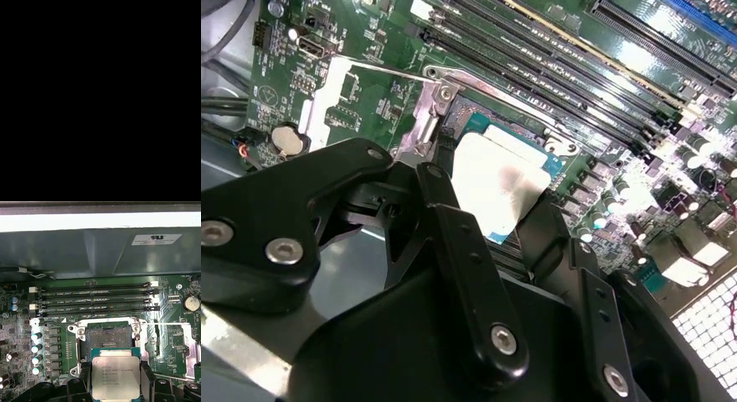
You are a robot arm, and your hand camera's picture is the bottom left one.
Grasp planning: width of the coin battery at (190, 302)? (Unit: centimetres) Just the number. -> 2
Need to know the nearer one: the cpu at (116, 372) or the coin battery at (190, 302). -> cpu
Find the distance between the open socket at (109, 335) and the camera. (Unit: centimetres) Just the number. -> 21
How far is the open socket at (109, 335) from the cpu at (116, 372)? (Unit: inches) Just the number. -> 3
